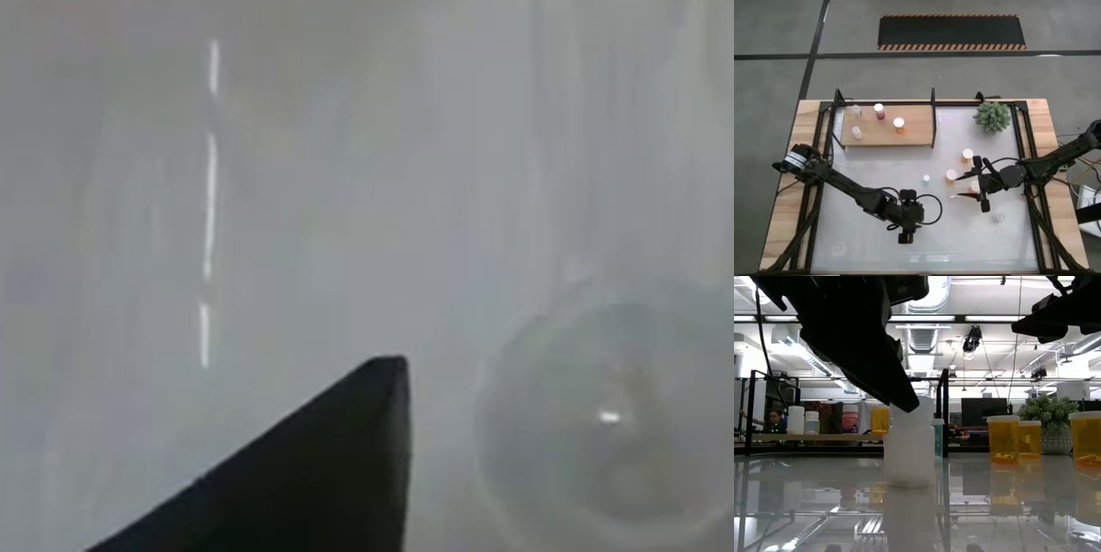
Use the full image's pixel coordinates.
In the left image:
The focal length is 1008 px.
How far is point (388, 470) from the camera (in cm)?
9.0
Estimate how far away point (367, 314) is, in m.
0.185
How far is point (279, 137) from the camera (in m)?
0.194
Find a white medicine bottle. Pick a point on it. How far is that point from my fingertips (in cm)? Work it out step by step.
Where the fingertips would meet: pixel (600, 402), depth ≈ 11.0 cm
White medicine bottle: pixel (623, 441), depth ≈ 18.2 cm
Ahead = object depth - fingertip depth = 18.2 - 11.0 = 7.2 cm
Right of the fingertips ≈ 1.1 cm
Down from the fingertips ≈ 2.0 cm
Total distance = sqrt(ahead^2 + right^2 + down^2) = sqrt(7.2^2 + 1.1^2 + 2.0^2) = 7.6 cm
